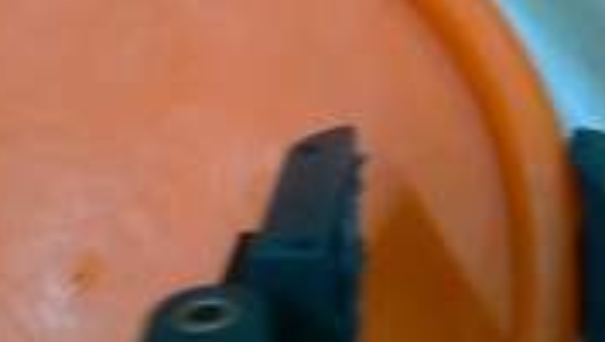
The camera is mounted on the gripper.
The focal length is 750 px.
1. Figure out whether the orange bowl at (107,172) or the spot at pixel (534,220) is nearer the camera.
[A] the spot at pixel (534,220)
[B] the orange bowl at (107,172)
[A] the spot at pixel (534,220)
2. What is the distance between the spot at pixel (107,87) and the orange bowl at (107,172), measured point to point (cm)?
1.5 cm.
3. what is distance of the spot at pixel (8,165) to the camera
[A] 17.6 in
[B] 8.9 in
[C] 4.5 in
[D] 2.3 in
[C] 4.5 in
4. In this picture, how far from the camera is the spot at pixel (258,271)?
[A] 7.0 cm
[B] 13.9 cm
[A] 7.0 cm
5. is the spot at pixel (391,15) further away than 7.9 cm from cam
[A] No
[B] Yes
[B] Yes
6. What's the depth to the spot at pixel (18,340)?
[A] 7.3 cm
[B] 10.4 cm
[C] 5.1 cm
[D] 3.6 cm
[B] 10.4 cm
